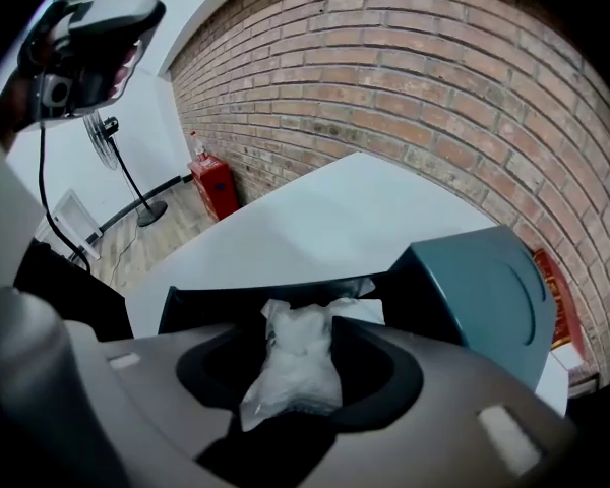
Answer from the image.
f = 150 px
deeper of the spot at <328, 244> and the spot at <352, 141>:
the spot at <352, 141>
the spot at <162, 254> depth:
38.8 inches
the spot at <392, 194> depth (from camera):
10.6 inches
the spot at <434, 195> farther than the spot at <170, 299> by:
8.2 inches
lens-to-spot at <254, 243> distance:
7.0 inches
